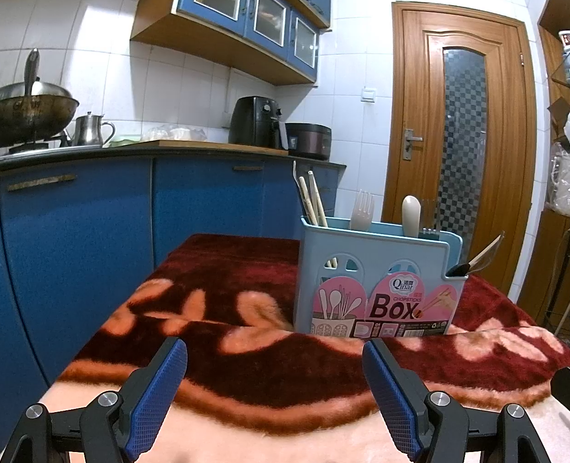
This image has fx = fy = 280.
The image puts point [355, 458] at a depth of 12.6 centimetres.
The straight-line distance between point [408, 409] and point [167, 136] is 98.5 centimetres.
Between point [323, 132] and point [167, 136], the nearer to the camera turns out to be point [167, 136].
The distance of point [323, 132] from point [257, 150] is about 68.9 centimetres.
Compared with point [257, 150], point [391, 162] is farther from the lens by 56.1 centimetres.
